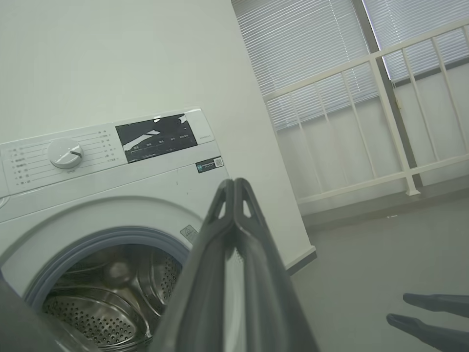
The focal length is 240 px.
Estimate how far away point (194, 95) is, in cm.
113.8
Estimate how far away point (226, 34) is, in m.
1.288
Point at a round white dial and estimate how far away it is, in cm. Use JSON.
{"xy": [65, 153], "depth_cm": 42.8}
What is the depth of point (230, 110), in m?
1.253
